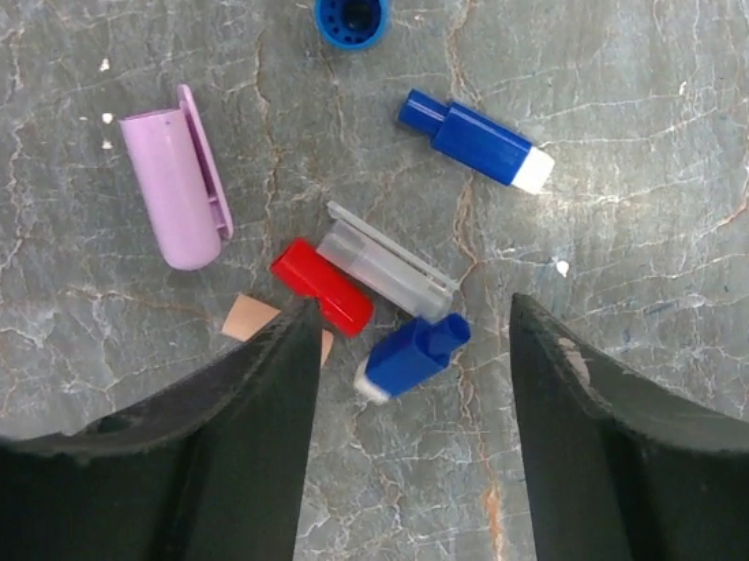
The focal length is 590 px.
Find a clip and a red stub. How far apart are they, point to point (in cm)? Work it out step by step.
Clip: at (165, 141), depth ≈ 13.9 cm
Red stub: at (306, 273), depth ≈ 16.2 cm
Offset in the image plane ≈ 4.4 cm
Depth offset = 16.2 − 13.9 = 2.3 cm
Distance = √(offset in the image plane² + depth offset²) = √(4.4² + 2.3²) = 5.0 cm
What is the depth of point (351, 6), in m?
0.131
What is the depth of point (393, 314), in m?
0.176
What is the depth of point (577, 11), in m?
0.151
